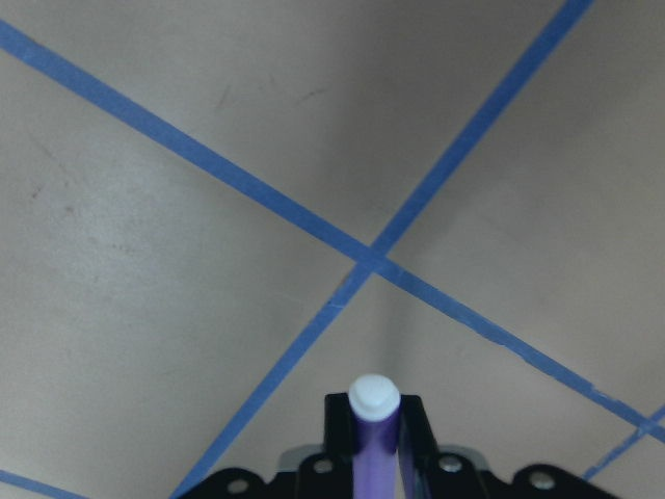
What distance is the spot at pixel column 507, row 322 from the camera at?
It's about 27.3cm away.
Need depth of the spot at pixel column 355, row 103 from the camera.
It's roughly 20.9cm from the lens.
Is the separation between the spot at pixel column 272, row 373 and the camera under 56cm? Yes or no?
Yes.
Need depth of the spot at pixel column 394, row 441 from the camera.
About 12.6cm from the camera.
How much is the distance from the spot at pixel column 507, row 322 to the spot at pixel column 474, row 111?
Just about 12.3cm.
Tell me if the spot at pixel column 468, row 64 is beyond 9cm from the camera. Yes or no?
Yes.
